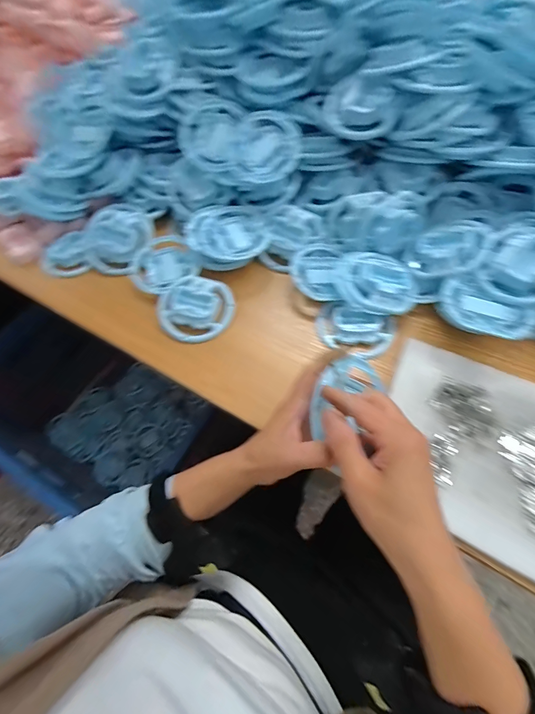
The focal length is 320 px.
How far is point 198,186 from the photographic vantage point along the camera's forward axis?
505mm

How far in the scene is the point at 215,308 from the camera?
0.45 m

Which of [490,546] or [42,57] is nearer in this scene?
[490,546]

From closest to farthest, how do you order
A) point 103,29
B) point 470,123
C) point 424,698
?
point 424,698, point 470,123, point 103,29

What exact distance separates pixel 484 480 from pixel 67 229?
709 millimetres

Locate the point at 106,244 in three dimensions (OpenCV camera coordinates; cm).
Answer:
(-25.6, -18.0, 50.8)

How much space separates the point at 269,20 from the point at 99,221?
1.273 feet

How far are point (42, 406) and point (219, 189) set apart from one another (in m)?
0.96

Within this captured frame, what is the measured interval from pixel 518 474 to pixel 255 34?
68.1 cm

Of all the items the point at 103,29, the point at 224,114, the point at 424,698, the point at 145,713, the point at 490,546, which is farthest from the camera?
the point at 103,29

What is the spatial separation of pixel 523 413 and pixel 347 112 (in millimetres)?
445

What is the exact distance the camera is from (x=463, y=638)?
18.4cm

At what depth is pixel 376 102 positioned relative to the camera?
0.42m

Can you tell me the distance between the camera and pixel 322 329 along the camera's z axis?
45.0cm

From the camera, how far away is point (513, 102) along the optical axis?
15.75 inches

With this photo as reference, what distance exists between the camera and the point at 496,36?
1.349ft

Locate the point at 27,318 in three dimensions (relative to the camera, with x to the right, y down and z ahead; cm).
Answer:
(-66.6, -10.6, 88.6)

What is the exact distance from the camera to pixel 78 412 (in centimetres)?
111.2

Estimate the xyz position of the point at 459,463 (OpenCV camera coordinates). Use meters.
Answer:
(0.210, 0.116, 0.350)

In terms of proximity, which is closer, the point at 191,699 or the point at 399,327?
the point at 191,699

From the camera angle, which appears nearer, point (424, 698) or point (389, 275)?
point (424, 698)

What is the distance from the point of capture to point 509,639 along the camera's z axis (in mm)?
839
